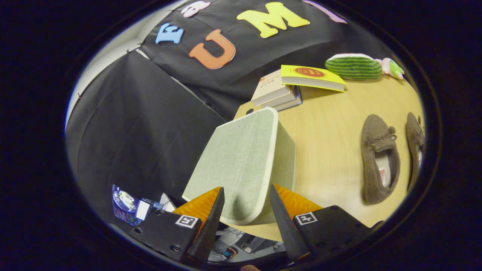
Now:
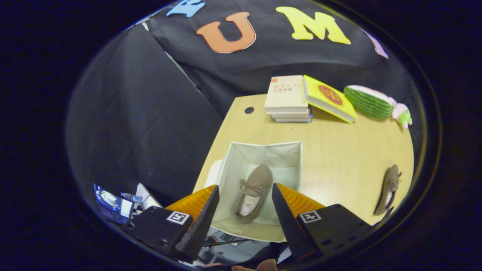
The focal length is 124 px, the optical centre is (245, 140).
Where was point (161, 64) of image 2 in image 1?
[170, 88]
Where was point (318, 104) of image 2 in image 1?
[296, 82]
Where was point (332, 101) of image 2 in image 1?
[310, 75]
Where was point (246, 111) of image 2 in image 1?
[247, 113]
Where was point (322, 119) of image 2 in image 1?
[313, 97]
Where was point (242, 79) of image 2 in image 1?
[240, 87]
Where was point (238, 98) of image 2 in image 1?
[242, 105]
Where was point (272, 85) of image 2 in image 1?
[260, 83]
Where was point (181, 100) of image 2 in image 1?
[194, 116]
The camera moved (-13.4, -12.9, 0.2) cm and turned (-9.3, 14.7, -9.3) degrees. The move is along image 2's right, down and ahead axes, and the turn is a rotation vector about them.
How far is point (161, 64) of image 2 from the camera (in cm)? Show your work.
In image 1: (170, 88)
Lens distortion: too large to triangulate
Depth by eye ≈ 56.9 cm
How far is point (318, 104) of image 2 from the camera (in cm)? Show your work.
In image 1: (296, 82)
Lens distortion: too large to triangulate
Depth by eye ≈ 37.8 cm
